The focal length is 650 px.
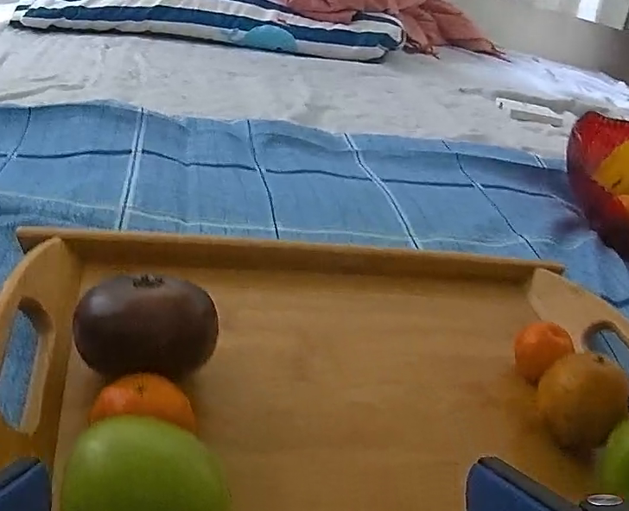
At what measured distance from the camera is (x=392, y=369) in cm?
33.8

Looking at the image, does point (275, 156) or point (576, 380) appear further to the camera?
point (275, 156)

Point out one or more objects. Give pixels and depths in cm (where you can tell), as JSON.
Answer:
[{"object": "wooden tray", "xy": [352, 314], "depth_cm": 37.6}, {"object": "red glass bowl", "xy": [587, 162]}, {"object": "green apple", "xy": [142, 503], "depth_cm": 17.7}, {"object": "dark fruit", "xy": [144, 324], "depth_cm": 26.2}]

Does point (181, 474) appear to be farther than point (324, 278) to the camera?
No

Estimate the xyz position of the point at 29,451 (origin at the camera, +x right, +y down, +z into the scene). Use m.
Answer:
(-0.112, 0.076, 0.229)

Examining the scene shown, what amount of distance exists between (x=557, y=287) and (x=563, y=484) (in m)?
0.174

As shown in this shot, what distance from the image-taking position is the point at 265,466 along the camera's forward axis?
0.866ft

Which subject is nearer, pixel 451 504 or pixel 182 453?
pixel 182 453

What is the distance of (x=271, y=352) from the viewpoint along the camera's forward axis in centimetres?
33.3

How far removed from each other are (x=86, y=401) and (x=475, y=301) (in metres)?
0.256

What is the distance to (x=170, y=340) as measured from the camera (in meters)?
0.266

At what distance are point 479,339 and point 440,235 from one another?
0.146m

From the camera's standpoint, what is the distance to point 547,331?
1.132 feet

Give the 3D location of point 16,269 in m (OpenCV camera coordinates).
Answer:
(-0.149, 0.005, 0.300)

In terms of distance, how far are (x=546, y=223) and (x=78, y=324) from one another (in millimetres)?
450

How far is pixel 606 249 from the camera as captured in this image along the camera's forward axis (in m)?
0.552

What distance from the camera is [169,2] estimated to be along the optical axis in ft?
3.391

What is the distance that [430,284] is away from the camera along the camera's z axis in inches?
16.78
